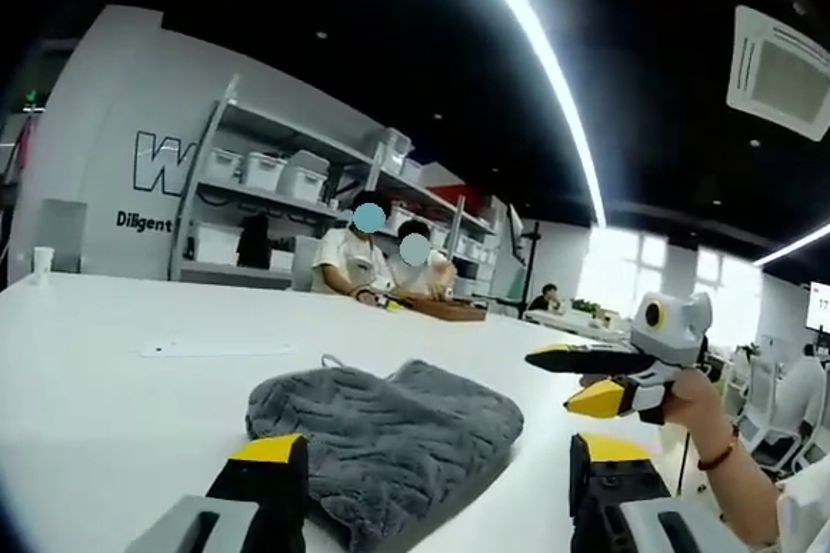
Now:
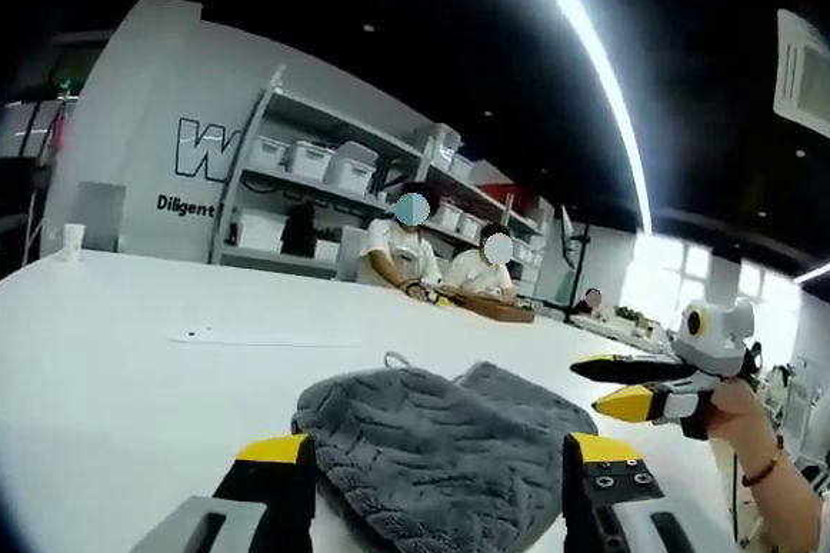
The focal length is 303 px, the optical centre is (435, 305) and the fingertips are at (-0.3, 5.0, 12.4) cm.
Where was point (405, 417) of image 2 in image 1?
[335, 408]
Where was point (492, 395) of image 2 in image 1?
[420, 388]
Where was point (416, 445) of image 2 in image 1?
[343, 429]
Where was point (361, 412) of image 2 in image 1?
[298, 404]
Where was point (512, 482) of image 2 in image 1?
[420, 457]
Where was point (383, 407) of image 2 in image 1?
[317, 400]
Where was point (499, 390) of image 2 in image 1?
[427, 384]
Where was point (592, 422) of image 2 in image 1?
[517, 409]
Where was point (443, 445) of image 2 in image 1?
[366, 428]
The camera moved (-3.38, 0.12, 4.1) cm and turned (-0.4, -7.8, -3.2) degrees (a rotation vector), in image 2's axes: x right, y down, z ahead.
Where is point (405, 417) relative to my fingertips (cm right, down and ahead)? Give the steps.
Match in image 1: (335, 408)
Lens distortion: too large to triangulate
Depth ≈ 19.3 cm
Right of the camera ≈ -2.0 cm
Down from the camera ≈ 7.6 cm
From the fingertips = (right, down, depth) − fingertips = (-2.0, 7.6, 19.3) − (-0.3, 5.0, 12.4) = (-1.7, 2.6, 6.9) cm
Between the fingers? no
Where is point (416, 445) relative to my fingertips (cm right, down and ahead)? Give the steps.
Match in image 1: (343, 429)
Lens distortion: too large to triangulate
Depth ≈ 17.6 cm
Right of the camera ≈ -1.2 cm
Down from the camera ≈ 8.8 cm
From the fingertips = (right, down, depth) − fingertips = (-1.2, 8.8, 17.6) − (-0.3, 5.0, 12.4) = (-0.9, 3.8, 5.2) cm
Between the fingers? no
